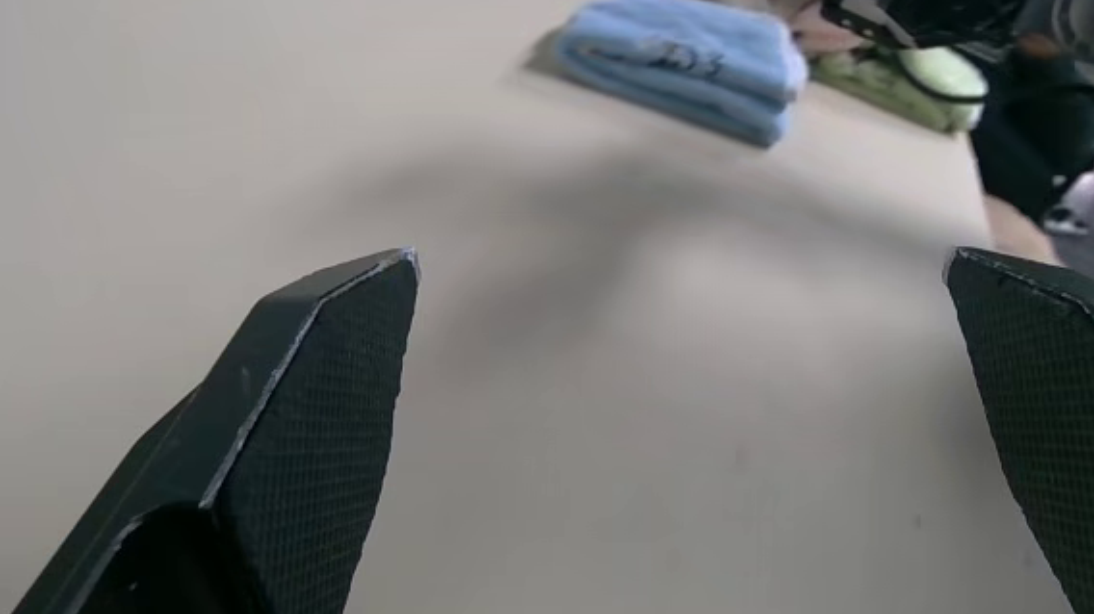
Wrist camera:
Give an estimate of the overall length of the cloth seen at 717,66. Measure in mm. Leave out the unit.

156

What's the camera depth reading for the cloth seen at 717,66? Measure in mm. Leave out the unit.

480

